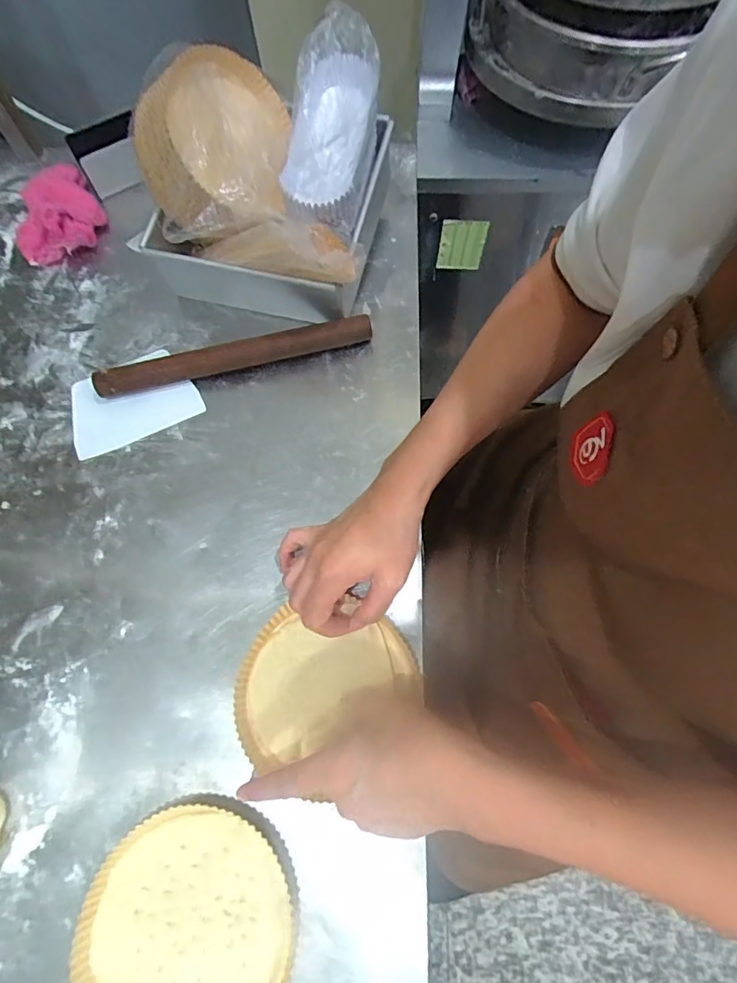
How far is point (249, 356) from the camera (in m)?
0.491
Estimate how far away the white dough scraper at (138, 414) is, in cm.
50.2
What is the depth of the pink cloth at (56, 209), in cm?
58.7
